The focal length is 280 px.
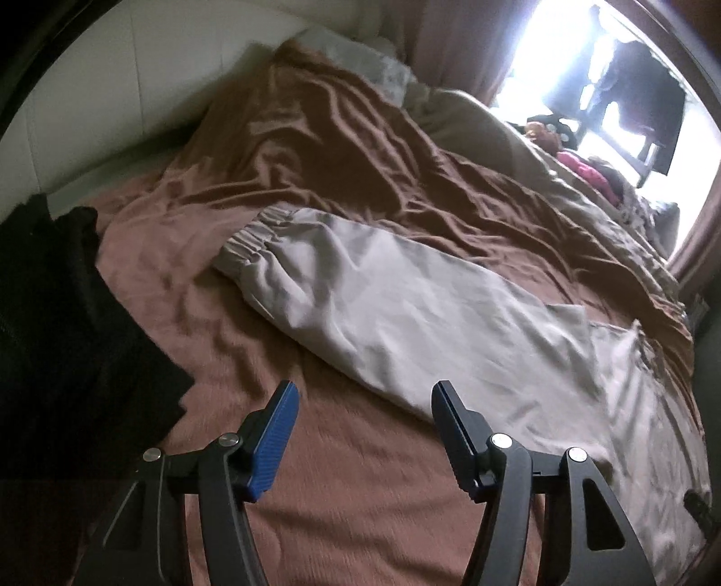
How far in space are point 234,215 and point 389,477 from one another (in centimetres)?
29.7

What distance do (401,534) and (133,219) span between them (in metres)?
0.391

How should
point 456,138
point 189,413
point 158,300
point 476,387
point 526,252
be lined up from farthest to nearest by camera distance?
point 456,138, point 526,252, point 476,387, point 158,300, point 189,413

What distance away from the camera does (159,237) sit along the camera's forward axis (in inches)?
8.92

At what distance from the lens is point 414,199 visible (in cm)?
40.9

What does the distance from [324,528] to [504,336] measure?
0.252 m

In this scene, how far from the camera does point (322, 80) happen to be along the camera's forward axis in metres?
0.385

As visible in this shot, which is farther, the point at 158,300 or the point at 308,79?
the point at 308,79

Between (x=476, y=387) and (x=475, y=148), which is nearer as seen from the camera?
(x=476, y=387)

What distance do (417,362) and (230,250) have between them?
18.6 centimetres

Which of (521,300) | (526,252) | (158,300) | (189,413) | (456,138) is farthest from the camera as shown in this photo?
(456,138)

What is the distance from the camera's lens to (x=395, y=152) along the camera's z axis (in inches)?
16.29

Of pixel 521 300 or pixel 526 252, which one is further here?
pixel 526 252

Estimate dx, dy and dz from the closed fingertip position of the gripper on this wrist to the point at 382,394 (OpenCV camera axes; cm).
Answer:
(1.6, 2.3, 5.7)

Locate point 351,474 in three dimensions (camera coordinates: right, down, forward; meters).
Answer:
(-0.005, 0.098, 0.145)

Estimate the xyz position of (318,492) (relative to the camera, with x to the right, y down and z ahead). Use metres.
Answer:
(-0.024, 0.104, 0.133)

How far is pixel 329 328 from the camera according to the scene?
19.8 centimetres

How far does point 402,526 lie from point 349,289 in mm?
186

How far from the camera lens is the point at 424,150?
1.446ft

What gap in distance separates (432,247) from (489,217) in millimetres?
207

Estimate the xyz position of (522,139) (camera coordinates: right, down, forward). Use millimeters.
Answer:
(520, -553, 645)

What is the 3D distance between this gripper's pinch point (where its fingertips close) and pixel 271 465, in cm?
6.4

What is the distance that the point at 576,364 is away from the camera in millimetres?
276

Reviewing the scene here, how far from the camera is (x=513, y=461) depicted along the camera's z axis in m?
0.060

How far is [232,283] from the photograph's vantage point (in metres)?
0.218

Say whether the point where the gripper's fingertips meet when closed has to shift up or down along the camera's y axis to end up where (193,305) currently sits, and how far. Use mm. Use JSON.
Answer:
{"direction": "up", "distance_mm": 39}

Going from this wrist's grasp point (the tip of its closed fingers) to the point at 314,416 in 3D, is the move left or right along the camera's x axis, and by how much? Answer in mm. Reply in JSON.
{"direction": "left", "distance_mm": 29}
